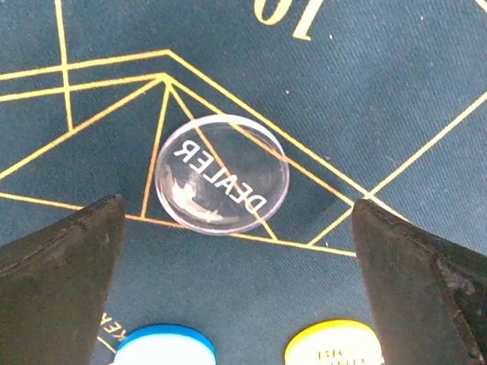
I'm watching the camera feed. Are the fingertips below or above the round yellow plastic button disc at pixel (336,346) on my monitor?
above
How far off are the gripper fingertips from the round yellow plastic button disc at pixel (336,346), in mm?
108
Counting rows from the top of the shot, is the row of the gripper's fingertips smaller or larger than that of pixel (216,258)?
smaller
